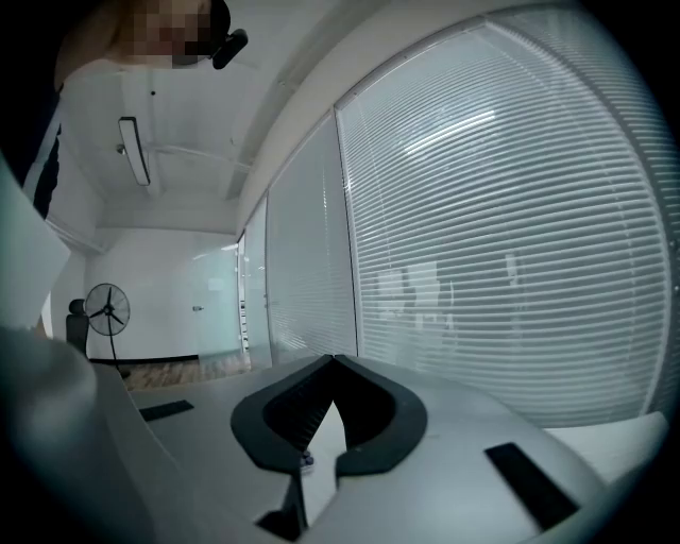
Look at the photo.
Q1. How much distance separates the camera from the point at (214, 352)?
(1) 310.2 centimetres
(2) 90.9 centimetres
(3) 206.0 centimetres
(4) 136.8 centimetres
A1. (3) 206.0 centimetres

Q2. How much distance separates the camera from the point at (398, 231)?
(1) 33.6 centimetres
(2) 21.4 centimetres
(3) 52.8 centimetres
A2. (3) 52.8 centimetres

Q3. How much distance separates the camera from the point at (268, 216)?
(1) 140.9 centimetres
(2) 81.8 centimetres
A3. (1) 140.9 centimetres

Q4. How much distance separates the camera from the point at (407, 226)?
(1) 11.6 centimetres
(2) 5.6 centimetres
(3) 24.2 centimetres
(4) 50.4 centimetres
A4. (4) 50.4 centimetres

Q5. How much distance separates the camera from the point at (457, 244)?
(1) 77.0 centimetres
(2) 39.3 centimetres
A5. (2) 39.3 centimetres

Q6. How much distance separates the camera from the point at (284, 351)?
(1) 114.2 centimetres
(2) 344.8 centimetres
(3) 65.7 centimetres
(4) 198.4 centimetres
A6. (1) 114.2 centimetres

